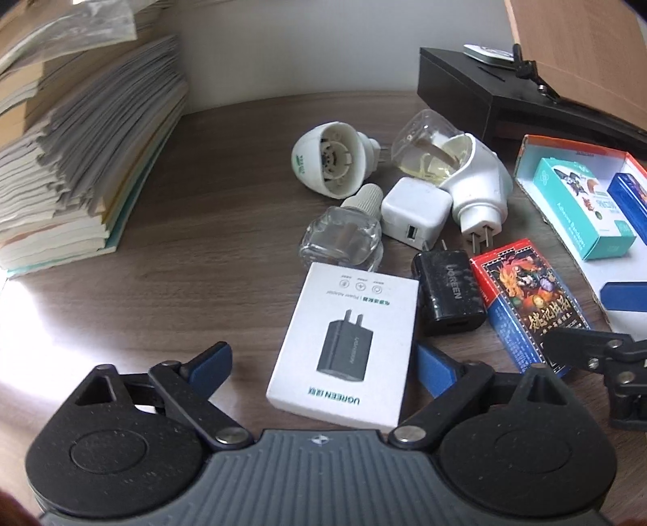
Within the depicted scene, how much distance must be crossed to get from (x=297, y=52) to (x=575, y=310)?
0.43 m

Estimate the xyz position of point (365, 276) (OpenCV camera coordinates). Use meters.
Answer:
(0.022, 0.000, 0.154)

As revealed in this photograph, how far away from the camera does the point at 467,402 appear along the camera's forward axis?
0.07 meters

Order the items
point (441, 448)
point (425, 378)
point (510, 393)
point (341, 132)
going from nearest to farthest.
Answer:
point (441, 448)
point (510, 393)
point (425, 378)
point (341, 132)

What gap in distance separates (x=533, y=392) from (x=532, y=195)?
8.92 inches

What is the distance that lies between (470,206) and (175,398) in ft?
0.63

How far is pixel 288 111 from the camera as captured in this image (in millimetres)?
341

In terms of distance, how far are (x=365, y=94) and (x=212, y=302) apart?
0.36 metres

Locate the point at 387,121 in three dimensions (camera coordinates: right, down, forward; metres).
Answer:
(0.075, -0.179, 0.310)

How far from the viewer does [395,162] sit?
19.4cm

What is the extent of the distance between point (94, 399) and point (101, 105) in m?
0.24

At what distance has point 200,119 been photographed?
0.36 metres

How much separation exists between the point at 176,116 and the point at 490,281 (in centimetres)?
42.1

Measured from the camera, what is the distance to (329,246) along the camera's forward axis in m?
0.17

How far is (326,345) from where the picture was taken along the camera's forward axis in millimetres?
133

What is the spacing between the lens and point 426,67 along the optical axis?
0.31 meters

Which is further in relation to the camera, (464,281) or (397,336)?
(464,281)

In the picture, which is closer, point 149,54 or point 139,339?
point 139,339

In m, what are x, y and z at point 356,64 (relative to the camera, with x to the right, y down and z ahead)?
(0.049, -0.304, 0.353)

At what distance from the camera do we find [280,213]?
0.740ft

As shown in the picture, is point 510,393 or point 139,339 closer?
point 510,393

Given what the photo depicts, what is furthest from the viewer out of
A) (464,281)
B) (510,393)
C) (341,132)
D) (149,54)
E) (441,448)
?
(149,54)

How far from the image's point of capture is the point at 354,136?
0.20 m
